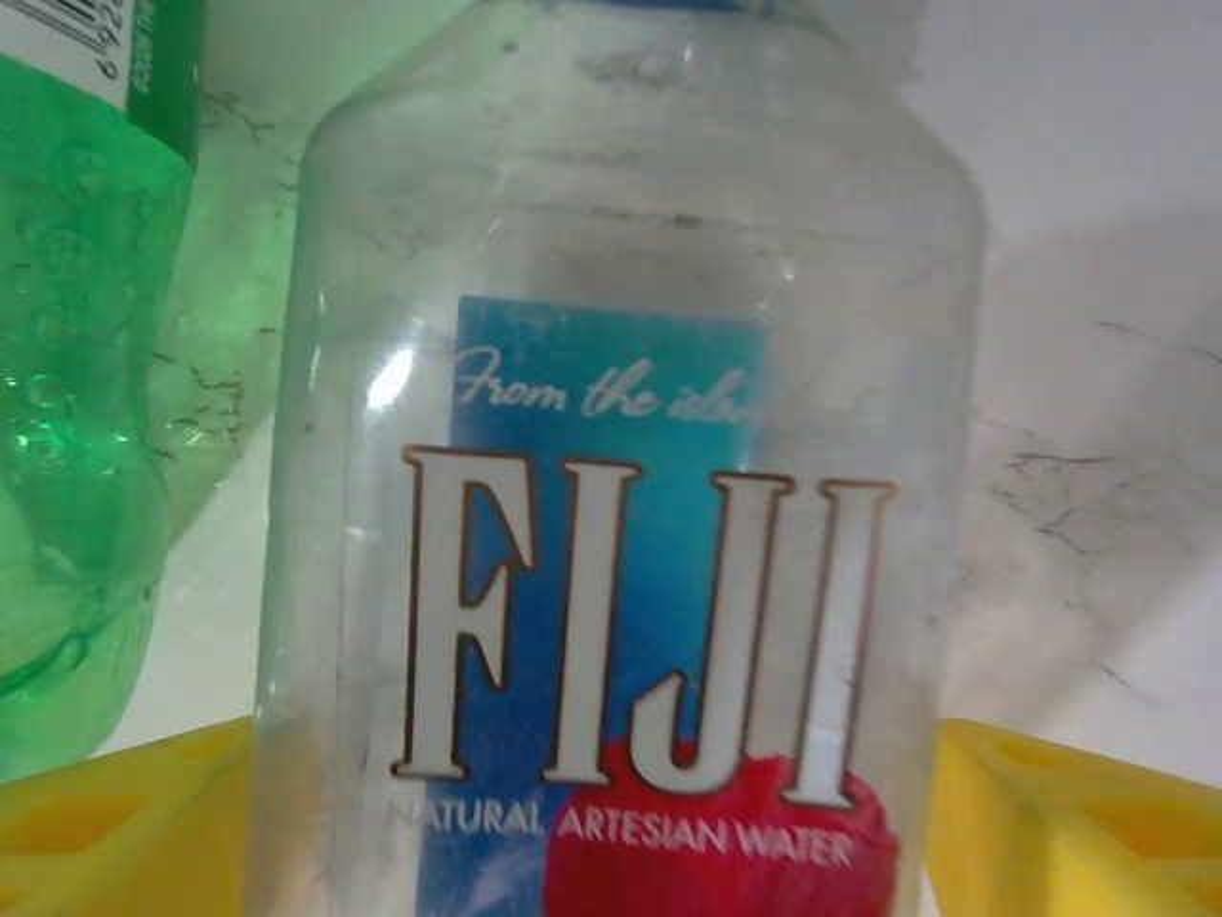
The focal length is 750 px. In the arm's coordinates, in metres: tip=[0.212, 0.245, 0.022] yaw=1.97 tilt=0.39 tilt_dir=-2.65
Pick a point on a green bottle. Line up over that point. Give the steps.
Green bottle: pixel (75, 384)
Going straight down, the gripper lands at: (615, 754)
Offset right in the image ≈ -0.053 m
Offset up in the image ≈ 0.045 m
Image right, in the arm's axes = (cos(yaw), sin(yaw)) = (cos(1.97), sin(1.97)) = (-0.389, 0.921)
Image up, in the arm's axes = (-sin(yaw), cos(yaw)) = (-0.921, -0.389)
Move = offset right * image right + offset up * image up = -0.053 * (-0.389, 0.921) + 0.045 * (-0.921, -0.389) = (-0.021, -0.066) m
New position = tip + move = (0.212, 0.245) + (-0.021, -0.066) = (0.191, 0.179) m
Distance to move = sqrt((-0.021)^2 + (-0.066)^2) = 0.069 m
Lined up to begin with (within 0.02 m)? 0.069 >= 0.02, so no
